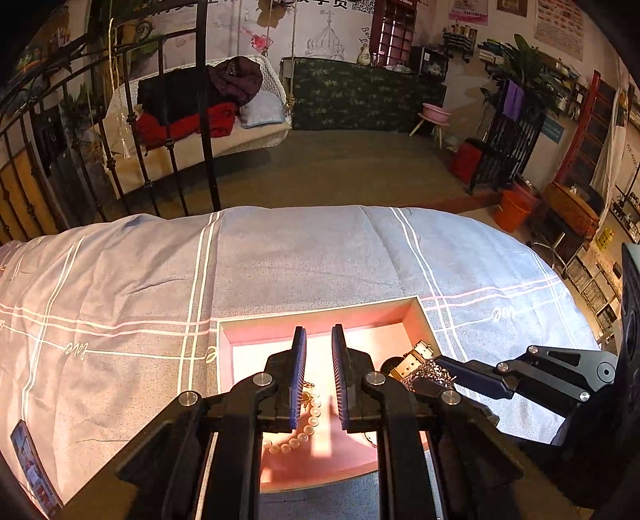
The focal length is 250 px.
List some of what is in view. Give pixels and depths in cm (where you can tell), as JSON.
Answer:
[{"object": "pearl bracelet", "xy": [304, 432]}, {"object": "shallow pink-lined box", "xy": [320, 320], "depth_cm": 23.3}, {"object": "phone", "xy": [30, 476]}, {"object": "gold watch", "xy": [412, 356], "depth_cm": 19.0}]

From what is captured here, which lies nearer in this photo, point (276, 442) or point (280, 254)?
point (276, 442)

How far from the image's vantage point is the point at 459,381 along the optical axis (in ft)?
0.420

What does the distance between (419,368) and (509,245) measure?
0.395 meters

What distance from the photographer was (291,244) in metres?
0.342

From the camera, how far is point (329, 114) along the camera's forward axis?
6.636 ft

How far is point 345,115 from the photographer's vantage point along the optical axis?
2079 millimetres

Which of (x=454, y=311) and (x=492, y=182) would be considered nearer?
(x=454, y=311)

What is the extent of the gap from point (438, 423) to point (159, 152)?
4.534ft

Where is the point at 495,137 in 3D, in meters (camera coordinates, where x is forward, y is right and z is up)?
(1.331, 1.361, 1.029)

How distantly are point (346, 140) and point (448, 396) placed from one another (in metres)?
2.280

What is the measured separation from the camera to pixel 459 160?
168.0 cm

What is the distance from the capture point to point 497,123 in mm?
1121

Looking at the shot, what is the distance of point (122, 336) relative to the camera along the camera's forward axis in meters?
0.228

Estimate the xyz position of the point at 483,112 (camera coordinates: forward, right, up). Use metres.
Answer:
(1.830, 1.796, 1.726)

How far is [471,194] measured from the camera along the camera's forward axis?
1.569 meters

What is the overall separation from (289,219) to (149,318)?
25.3cm

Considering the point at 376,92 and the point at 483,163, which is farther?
the point at 376,92
